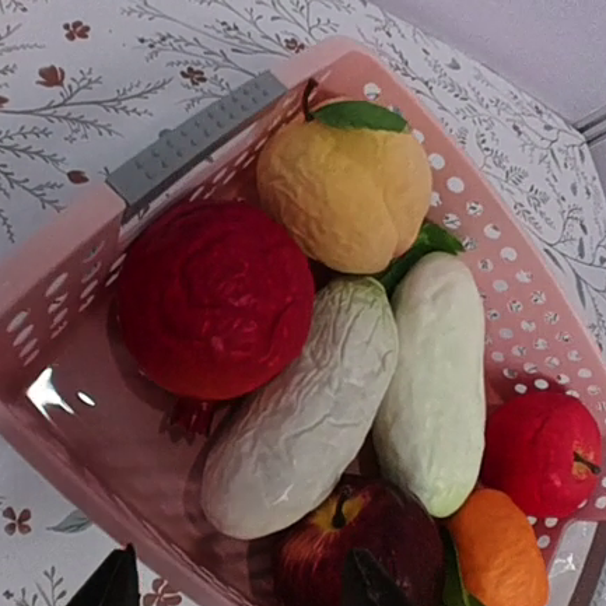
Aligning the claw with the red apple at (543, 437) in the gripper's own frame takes 6.3 inches right and 2.2 inches down.
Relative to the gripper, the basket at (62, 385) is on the left.
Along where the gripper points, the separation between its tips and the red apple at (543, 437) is 4.2 inches.
